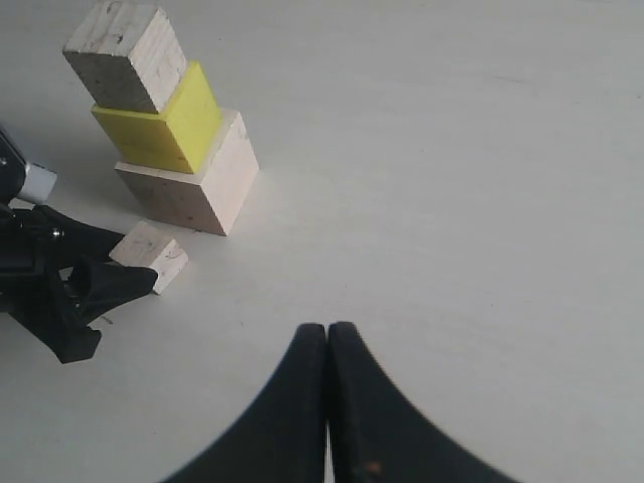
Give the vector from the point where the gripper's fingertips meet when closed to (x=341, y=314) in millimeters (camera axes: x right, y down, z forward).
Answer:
(15, 40, 278)

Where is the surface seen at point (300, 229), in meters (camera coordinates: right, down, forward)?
(-0.018, 0.006, 0.446)

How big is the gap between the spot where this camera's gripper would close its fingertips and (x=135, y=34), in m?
0.266

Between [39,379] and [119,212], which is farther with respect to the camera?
[119,212]

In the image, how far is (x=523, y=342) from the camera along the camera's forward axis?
36.9 centimetres

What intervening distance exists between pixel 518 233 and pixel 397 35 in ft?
0.932

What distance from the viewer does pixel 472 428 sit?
342 mm

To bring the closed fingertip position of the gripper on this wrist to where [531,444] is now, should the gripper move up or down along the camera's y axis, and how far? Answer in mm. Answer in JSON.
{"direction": "down", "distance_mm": 114}

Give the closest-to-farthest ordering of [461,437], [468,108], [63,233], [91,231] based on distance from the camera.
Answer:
[461,437], [63,233], [91,231], [468,108]

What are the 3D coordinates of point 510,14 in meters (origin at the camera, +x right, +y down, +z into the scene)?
(0.216, -0.237, 0.569)

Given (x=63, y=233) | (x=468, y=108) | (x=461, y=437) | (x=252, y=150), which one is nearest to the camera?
(x=461, y=437)

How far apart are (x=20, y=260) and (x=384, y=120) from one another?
0.344 metres

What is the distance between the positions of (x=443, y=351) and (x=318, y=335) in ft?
0.951

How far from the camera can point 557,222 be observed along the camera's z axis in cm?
41.9

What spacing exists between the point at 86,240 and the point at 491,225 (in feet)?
1.087

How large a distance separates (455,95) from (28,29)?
56.0 centimetres

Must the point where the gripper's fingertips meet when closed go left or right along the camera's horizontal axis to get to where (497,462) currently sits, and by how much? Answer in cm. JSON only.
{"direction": "right", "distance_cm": 11.5}

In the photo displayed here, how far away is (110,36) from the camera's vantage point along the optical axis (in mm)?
311

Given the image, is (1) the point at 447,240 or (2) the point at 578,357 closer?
(2) the point at 578,357

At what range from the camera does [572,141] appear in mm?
463

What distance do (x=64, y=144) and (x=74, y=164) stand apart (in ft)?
0.119

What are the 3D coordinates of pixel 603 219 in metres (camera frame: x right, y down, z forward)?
(0.235, -0.002, 0.416)

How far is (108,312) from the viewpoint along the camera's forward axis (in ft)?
1.389

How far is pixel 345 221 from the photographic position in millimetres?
445

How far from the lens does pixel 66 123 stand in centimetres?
55.8

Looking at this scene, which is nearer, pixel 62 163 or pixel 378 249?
pixel 378 249

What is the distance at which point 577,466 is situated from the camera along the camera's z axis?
12.71 inches
